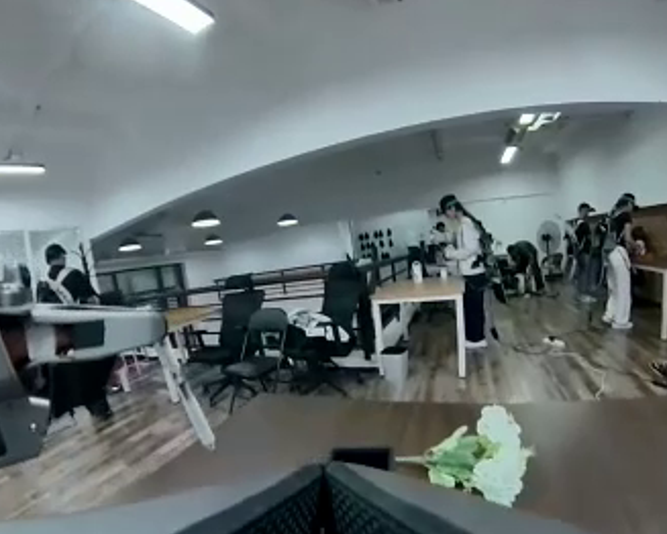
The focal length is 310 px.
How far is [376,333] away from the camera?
264.8cm

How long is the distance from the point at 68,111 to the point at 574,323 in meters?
7.015

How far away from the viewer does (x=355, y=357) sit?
288.8 cm

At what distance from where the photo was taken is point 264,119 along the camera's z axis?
2996mm

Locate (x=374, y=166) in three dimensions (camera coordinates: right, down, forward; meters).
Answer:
(0.724, -1.815, 5.490)

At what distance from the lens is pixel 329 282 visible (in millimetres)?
2829

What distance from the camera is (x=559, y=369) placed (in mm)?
2108

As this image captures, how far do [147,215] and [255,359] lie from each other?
113.08 inches

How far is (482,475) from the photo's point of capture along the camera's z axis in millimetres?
347

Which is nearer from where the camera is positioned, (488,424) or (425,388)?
(488,424)

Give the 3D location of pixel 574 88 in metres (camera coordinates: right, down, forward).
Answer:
(1.853, -1.458, 1.948)

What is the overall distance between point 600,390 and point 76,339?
104.65 inches

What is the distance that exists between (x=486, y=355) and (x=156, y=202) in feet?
13.922

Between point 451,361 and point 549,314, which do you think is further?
point 549,314

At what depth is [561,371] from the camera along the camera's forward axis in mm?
2068

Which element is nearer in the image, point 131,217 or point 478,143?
point 131,217

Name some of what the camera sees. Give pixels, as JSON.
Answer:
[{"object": "pen holder", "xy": [366, 461]}]

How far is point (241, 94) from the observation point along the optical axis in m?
3.073
